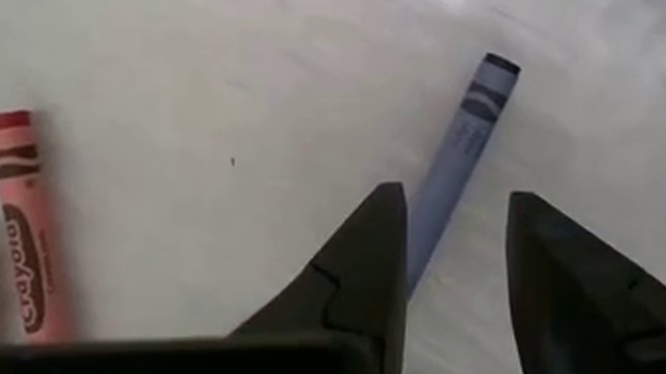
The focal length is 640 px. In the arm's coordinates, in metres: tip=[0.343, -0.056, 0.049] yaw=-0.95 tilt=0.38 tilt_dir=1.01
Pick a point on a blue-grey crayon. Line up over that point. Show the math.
Blue-grey crayon: pixel (464, 148)
Going straight down, the gripper lands at: (464, 193)
Error right in the picture ≈ 0.000 m
Error up in the picture ≈ 0.010 m
Picture right, in the arm's axes = (cos(yaw), sin(yaw)) = (cos(-0.95), sin(-0.95)) = (0.582, -0.813)
Picture up, in the arm's axes = (-sin(yaw), cos(yaw)) = (0.813, 0.582)
Move = error right · picture right + error up · picture up = 0.000 · (0.582, -0.813) + 0.010 · (0.813, 0.582) = (0.008, 0.006) m
Target = tip + move = (0.343, -0.056) + (0.008, 0.006) = (0.351, -0.050) m
Distance to move = √(0.008² + 0.006²) = 0.010 m
Lined up already (within 0.02 m)? 0.010 < 0.02, so yes
